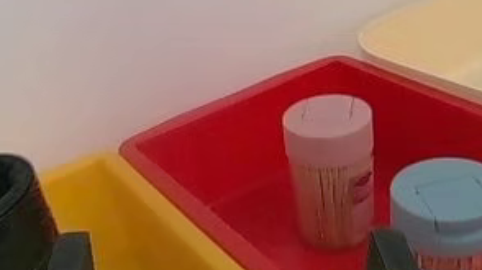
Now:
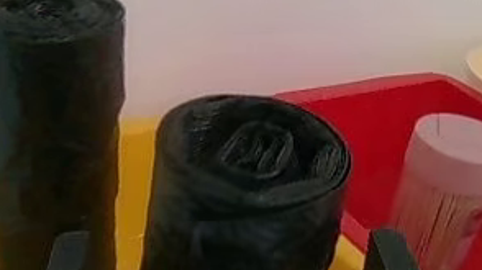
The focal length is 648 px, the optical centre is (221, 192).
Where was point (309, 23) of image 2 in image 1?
[194, 45]
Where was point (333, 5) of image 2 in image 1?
[212, 22]
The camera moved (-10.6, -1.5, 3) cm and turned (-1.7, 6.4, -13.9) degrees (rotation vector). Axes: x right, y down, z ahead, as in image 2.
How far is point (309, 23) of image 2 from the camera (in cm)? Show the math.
Same point in image 1: (194, 45)
Lens distortion: small
Without the rotation = (194, 45) rotated by (1.7, -6.4, 13.9) degrees = (160, 13)
Parallax in x = 160 − 309 = -149 px
Pixels from centre = 160 − 221 = -61 px
Depth = (focal length × move right − pixels from centre × move ahead) / parallax = (648 × (-10.6) − (-61) × 3) / (-149) = (-6868.8 − (-183)) / (-149) = -6685.8 / (-149) = 44.9 cm
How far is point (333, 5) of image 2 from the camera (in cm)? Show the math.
Same point in image 1: (212, 22)
Lens distortion: small
Without the rotation = (212, 22) rotated by (1.7, -6.4, 13.9) degrees = (184, -5)
Parallax in x = 184 − 333 = -149 px
Pixels from centre = 184 − 221 = -37 px
Depth = (focal length × move right − pixels from centre × move ahead) / parallax = (648 × (-10.6) − (-37) × 3) / (-149) = (-6868.8 − (-111)) / (-149) = -6757.8 / (-149) = 45.4 cm
